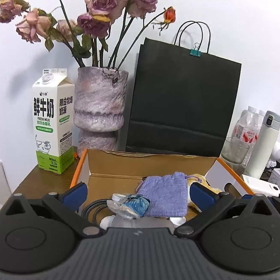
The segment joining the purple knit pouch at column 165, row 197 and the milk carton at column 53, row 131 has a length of 251 millimetres.
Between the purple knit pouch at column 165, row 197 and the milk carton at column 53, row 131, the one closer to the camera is the purple knit pouch.
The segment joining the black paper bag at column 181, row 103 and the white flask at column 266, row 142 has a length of 287 millimetres.
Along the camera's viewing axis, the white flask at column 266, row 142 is 363 millimetres out.
